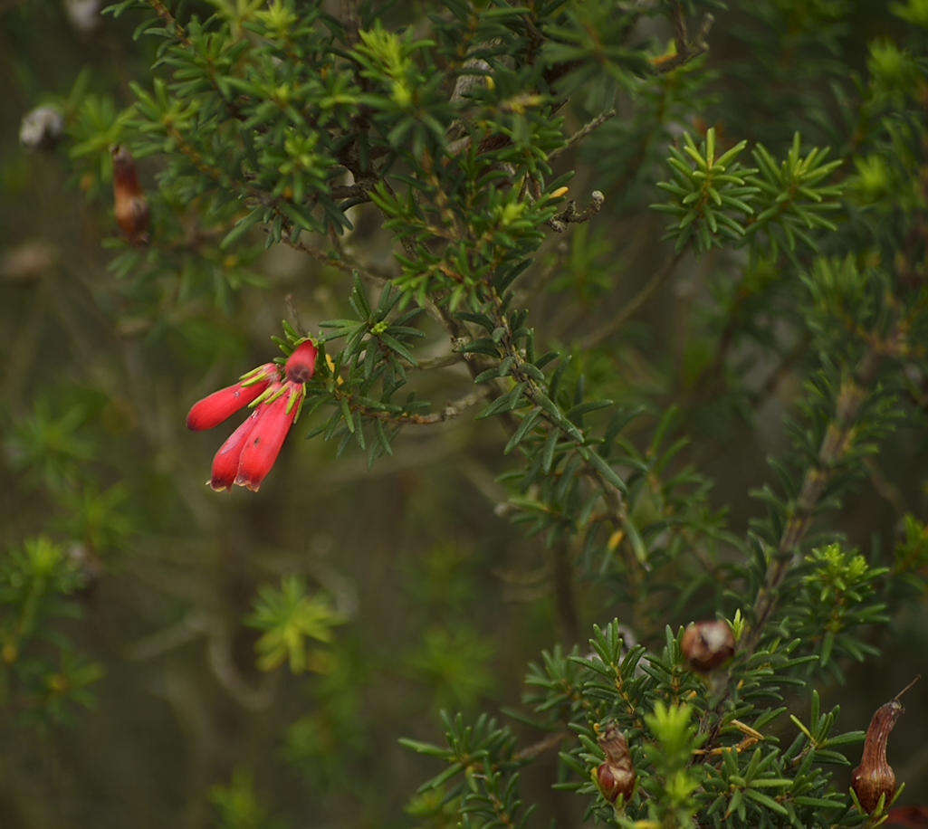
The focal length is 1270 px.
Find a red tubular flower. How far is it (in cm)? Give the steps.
Location: (268, 433)
Endpoints: (244, 486), (292, 381)
Size in the image = √((292 − 244)² + (486 − 381)²) = 115 px
Real size ≈ 1.8 cm
Depth = focal length × real size ÷ size in the image = 1270 × 1.8 ÷ 115 = 19.9 cm
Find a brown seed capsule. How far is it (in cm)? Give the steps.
Location: (875, 757)
Endpoints: (865, 812), (916, 677)
Size in the image = √((916 − 865)² + (812 − 677)²) = 144 px
Real size ≈ 2.2 cm
Depth = focal length × real size ÷ size in the image = 1270 × 2.2 ÷ 144 = 19.4 cm
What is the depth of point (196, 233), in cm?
26.5
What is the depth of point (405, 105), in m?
0.182
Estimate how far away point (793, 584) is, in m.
0.231
